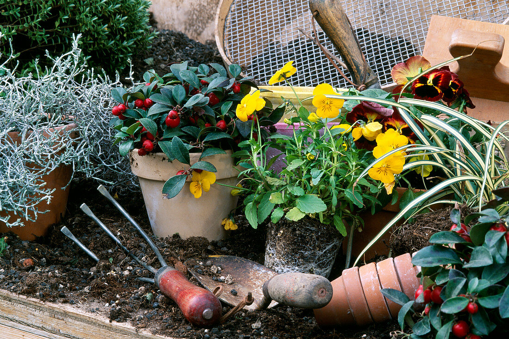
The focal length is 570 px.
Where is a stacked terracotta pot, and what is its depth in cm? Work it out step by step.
Location: (367, 293)
Edge pixels: (316, 322), (418, 267)
Apparent size = sqrt((418 - 316)**2 + (322 - 267)**2) = 116 px
True size ~ 13.9 cm
Depth = focal length * true size / apparent size = 570 * 13.9 / 116 = 68.3 cm
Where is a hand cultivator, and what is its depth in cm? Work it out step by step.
Location: (168, 277)
Edge pixels: (84, 203), (216, 323)
Apparent size = sqrt((216 - 84)**2 + (323 - 203)**2) = 178 px
True size ~ 21.8 cm
Depth = focal length * true size / apparent size = 570 * 21.8 / 178 = 69.8 cm
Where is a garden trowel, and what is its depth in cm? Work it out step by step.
Location: (263, 284)
Edge pixels: (187, 268), (332, 296)
Apparent size = sqrt((332 - 187)**2 + (296 - 268)**2) = 148 px
True size ~ 19.6 cm
Depth = focal length * true size / apparent size = 570 * 19.6 / 148 = 75.5 cm
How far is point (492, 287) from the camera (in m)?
0.546
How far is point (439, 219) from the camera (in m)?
0.732
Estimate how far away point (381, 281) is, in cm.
68.7
